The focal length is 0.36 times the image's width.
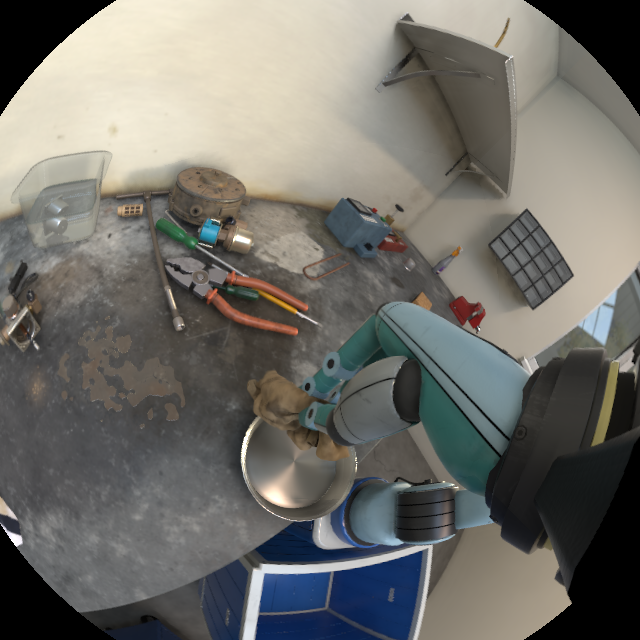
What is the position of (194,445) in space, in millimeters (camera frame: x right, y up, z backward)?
(-142, -142, -204)

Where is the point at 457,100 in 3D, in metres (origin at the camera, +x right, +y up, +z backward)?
(0.448, 0.716, -0.396)

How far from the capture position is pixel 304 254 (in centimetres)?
53.4

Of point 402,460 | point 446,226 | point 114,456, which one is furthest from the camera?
point 402,460

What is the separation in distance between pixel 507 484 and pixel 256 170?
657 mm

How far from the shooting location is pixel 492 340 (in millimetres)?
1064

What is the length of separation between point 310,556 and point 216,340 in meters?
0.54

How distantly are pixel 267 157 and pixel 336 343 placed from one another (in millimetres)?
485

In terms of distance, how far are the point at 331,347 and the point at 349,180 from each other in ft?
2.01

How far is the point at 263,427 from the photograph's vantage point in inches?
9.94

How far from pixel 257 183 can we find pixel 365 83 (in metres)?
0.41

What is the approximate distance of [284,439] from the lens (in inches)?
10.13

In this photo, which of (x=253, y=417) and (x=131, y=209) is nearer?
(x=253, y=417)

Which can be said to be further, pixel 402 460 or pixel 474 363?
pixel 402 460

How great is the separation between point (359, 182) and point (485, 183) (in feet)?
2.76

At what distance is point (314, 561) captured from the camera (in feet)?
0.96

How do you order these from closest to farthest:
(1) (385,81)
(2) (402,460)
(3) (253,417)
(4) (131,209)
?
(3) (253,417)
(4) (131,209)
(1) (385,81)
(2) (402,460)

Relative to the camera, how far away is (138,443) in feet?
0.55

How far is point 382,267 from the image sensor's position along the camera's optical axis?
29.84 inches

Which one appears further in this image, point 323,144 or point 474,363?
point 323,144

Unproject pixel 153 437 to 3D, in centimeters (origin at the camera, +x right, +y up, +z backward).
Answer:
(-18.3, -12.9, -18.1)

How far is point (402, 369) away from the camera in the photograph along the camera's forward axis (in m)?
0.09

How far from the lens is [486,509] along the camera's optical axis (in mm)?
215
